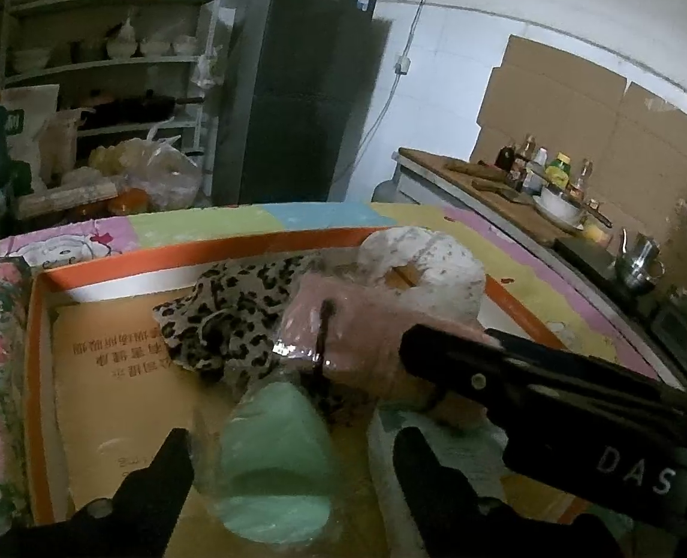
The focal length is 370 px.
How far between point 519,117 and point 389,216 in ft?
4.137

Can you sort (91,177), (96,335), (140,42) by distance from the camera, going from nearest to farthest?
(96,335) → (91,177) → (140,42)

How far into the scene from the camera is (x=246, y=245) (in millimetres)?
220

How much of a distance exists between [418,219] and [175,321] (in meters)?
0.326

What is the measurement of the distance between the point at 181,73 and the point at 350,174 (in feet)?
3.796

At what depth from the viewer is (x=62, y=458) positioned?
10.0 cm

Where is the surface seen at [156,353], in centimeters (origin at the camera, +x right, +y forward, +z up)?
(-9.3, 16.3, -3.5)

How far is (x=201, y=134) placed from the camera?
5.812ft

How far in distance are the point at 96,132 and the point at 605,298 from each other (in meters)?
1.888

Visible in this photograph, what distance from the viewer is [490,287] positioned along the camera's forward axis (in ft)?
0.884

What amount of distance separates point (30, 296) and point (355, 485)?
0.571ft

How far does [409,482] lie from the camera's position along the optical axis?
0.276 ft

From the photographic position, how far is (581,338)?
30.9 cm

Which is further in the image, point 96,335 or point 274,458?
point 96,335

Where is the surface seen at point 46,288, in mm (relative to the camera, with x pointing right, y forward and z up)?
(-156, 149, 2)

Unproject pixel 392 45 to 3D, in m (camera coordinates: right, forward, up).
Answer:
(0.308, 1.725, 1.300)

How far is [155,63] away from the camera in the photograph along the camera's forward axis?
4.808 ft

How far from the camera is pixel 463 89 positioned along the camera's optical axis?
148.0 centimetres

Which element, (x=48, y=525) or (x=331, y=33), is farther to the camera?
(x=331, y=33)

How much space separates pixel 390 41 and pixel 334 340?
2107 mm

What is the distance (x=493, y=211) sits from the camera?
899 mm

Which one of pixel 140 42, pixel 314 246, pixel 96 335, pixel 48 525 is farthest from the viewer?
pixel 140 42
